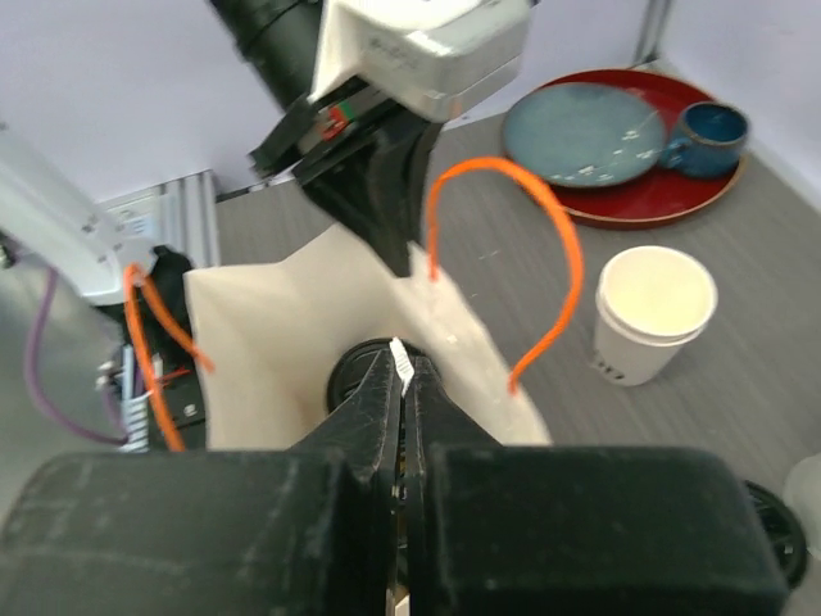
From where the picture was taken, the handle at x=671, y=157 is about 606 millimetres away.
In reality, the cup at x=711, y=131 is 81 millimetres wide.
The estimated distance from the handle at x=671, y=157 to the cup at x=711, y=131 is 60 millimetres.
